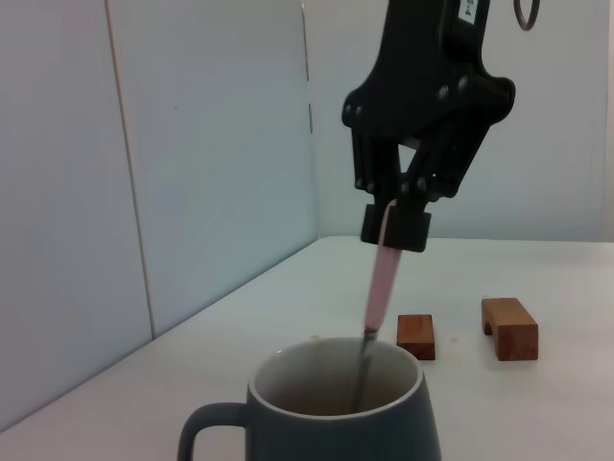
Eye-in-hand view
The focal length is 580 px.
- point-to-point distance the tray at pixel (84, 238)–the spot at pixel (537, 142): no tray in view
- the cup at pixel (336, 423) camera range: 229 millimeters
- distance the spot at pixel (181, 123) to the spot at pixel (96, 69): 119 millimeters
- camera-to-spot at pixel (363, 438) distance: 228 millimeters
